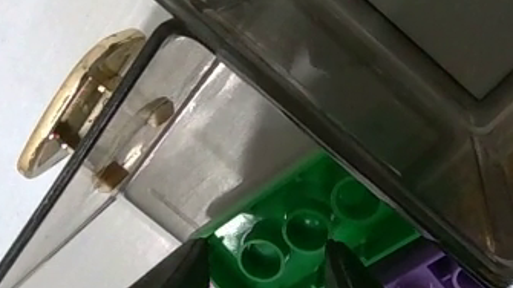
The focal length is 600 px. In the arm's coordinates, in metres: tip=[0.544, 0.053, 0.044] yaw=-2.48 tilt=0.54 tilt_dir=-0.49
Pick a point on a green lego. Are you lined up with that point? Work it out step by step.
Green lego: pixel (297, 230)
Going straight down, the gripper lands at: (267, 251)
Gap right in the picture: about 0.006 m
Gap up in the picture: about 0.005 m
Picture right, in the arm's axes = (cos(yaw), sin(yaw)) = (cos(-2.48), sin(-2.48)) = (-0.789, -0.614)
Picture up, in the arm's axes = (-sin(yaw), cos(yaw)) = (0.614, -0.789)
Move = gap right * picture right + gap up * picture up = 0.006 * (-0.789, -0.614) + 0.005 * (0.614, -0.789) = (-0.002, -0.008) m
Goal = tip + move = (0.544, 0.053) + (-0.002, -0.008) = (0.542, 0.045) m
Distance to move = sqrt((-0.002)^2 + (-0.008)^2) = 0.008 m
Lined up (within 0.02 m)? 0.008 < 0.02, so yes
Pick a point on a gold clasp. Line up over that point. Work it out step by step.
Gold clasp: pixel (75, 100)
Going straight down, the gripper lands at: (267, 251)
Gap right in the picture: about -0.032 m
Gap up in the picture: about 0.044 m
Picture right, in the arm's axes = (cos(yaw), sin(yaw)) = (cos(-2.48), sin(-2.48)) = (-0.789, -0.614)
Picture up, in the arm's axes = (-sin(yaw), cos(yaw)) = (0.614, -0.789)
Move = gap right * picture right + gap up * picture up = -0.032 * (-0.789, -0.614) + 0.044 * (0.614, -0.789) = (0.052, -0.015) m
Goal = tip + move = (0.544, 0.053) + (0.052, -0.015) = (0.596, 0.038) m
Distance to move = sqrt(0.052^2 + (-0.015)^2) = 0.054 m
Lined up before the move (within 0.02 m)? 0.054 >= 0.02, so no
